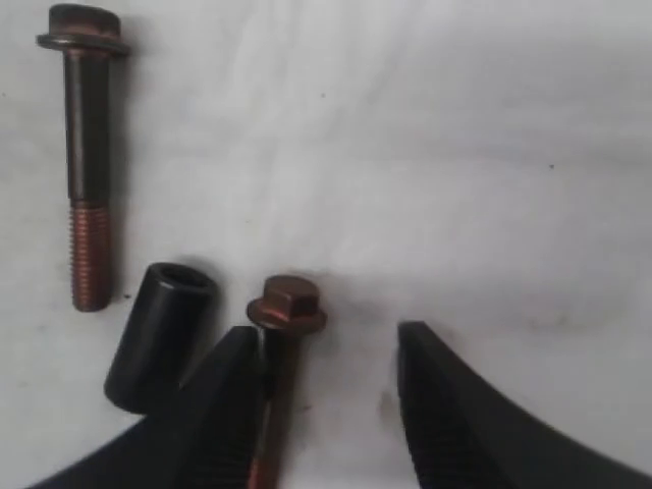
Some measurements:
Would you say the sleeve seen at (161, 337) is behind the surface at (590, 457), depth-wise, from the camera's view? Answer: yes
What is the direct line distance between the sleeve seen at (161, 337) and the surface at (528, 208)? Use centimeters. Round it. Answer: 10 cm
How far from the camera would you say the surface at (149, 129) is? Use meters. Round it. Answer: 0.13 m
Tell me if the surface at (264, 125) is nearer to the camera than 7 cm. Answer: no
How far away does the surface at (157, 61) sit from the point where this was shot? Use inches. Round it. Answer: 5 in
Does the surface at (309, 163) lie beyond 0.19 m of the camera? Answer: no
